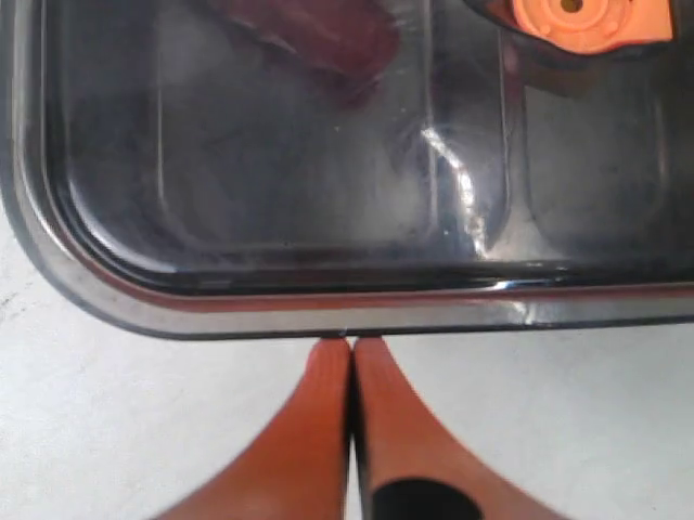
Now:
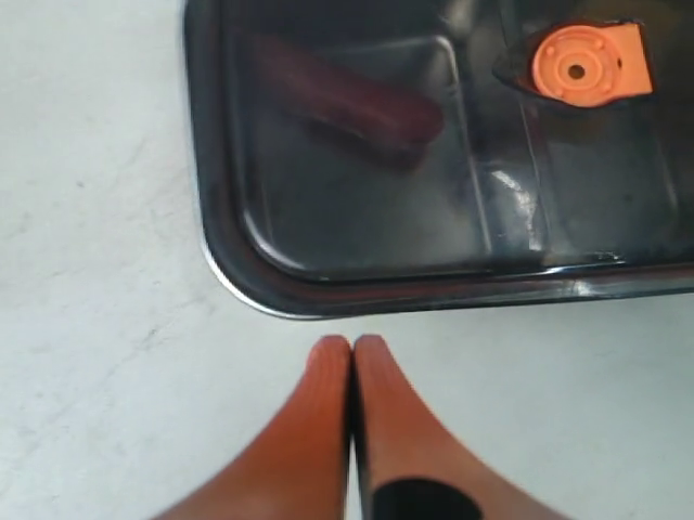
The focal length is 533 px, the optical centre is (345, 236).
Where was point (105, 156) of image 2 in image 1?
out of view
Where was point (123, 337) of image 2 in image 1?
out of view
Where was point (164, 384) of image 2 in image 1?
[22, 368]
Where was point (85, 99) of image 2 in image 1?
out of view
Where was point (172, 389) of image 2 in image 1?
[34, 374]
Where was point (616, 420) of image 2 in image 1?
[576, 411]
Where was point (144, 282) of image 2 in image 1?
out of view
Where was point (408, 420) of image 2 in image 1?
on the gripper
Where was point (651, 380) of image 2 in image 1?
[619, 365]
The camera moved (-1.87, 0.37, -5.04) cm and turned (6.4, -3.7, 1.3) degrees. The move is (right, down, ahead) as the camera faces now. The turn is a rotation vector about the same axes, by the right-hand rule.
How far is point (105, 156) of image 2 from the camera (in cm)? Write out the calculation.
Same point in image 1: out of view, so can't triangulate
Estimated depth ≈ 26.2 cm
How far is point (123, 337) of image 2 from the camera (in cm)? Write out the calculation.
Same point in image 1: out of view, so can't triangulate
Estimated depth ≈ 24.5 cm
